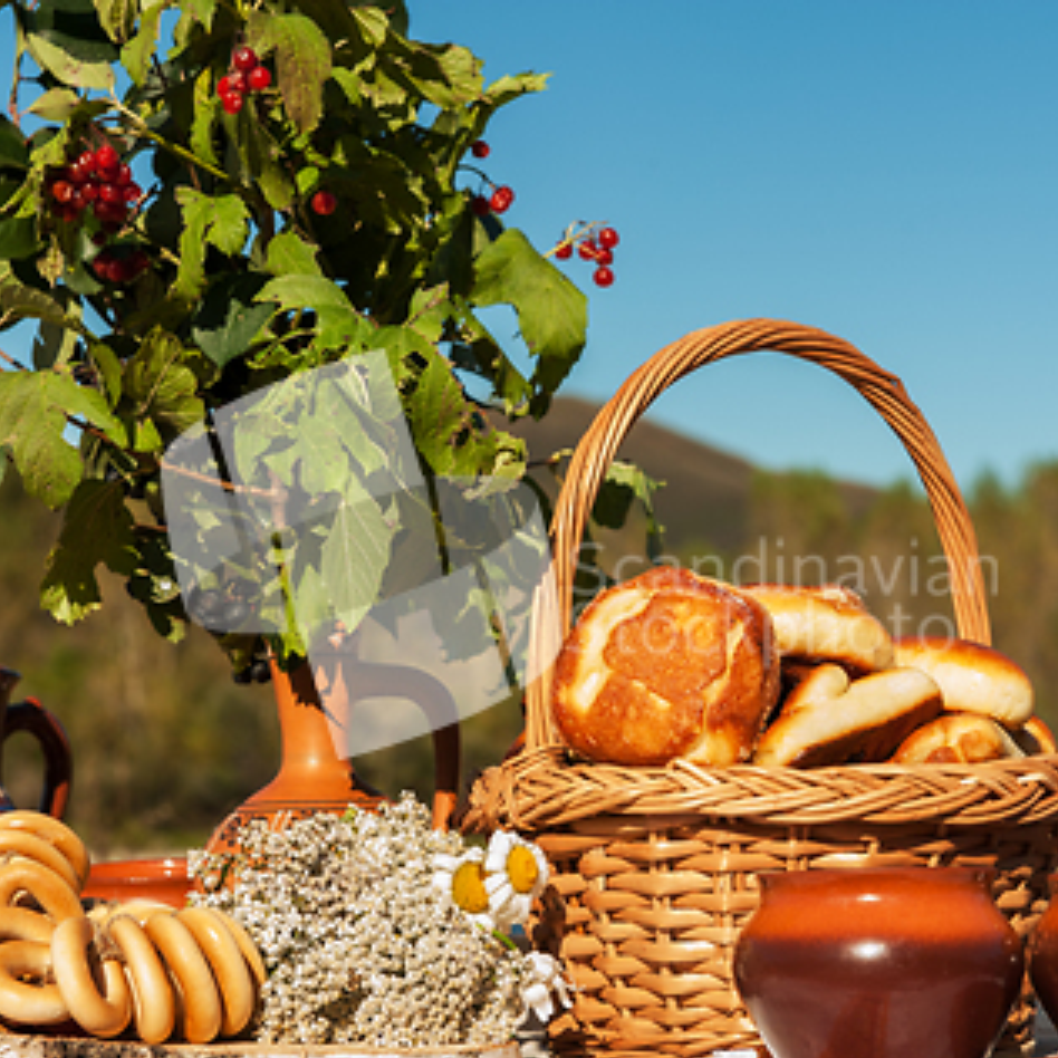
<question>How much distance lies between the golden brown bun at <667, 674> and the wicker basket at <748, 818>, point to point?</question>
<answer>3.2 inches.</answer>
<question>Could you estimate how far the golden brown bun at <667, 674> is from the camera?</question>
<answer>37.0 inches.</answer>
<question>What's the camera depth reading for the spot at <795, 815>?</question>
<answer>35.1 inches.</answer>
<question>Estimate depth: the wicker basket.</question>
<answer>35.4 inches.</answer>
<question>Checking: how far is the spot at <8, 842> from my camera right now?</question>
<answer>35.0 inches.</answer>
